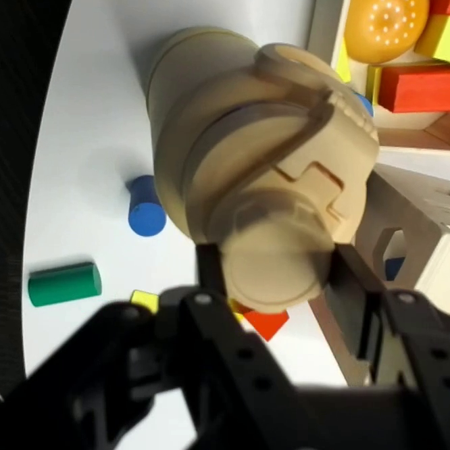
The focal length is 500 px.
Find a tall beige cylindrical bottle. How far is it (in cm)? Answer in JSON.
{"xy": [213, 125], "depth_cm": 19.2}
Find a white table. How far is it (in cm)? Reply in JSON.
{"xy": [90, 110], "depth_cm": 40.8}
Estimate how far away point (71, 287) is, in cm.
45.1
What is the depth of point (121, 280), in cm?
48.2
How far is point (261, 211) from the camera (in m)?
0.162
